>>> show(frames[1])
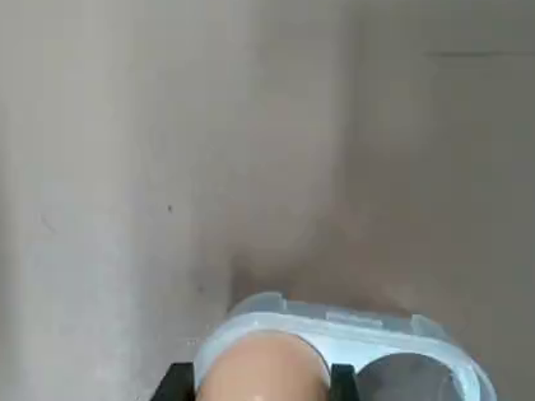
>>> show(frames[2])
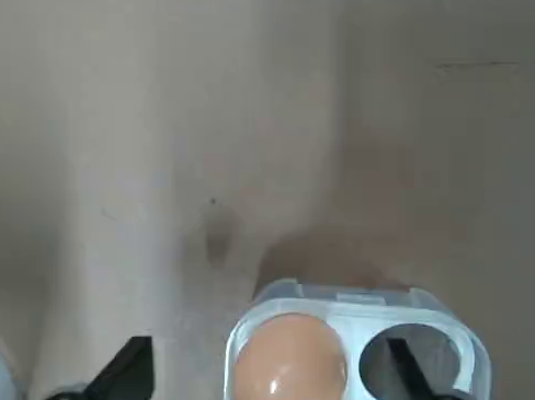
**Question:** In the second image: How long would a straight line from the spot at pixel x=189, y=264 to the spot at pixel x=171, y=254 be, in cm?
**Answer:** 1.0

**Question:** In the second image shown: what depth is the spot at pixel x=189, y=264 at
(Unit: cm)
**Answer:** 20.3

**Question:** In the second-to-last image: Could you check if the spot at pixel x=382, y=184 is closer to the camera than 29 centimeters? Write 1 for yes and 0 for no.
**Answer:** 1

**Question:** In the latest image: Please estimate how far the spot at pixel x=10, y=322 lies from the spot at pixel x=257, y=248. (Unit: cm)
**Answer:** 13.1

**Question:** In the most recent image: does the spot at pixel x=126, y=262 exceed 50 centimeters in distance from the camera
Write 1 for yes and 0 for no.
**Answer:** 0

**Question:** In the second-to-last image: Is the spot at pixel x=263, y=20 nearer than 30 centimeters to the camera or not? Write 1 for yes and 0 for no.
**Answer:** 1

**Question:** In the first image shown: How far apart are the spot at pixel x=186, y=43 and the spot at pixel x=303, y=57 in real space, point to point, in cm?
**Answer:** 4.5

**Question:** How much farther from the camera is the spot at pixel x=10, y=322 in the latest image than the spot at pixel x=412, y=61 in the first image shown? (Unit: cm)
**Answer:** 3.2

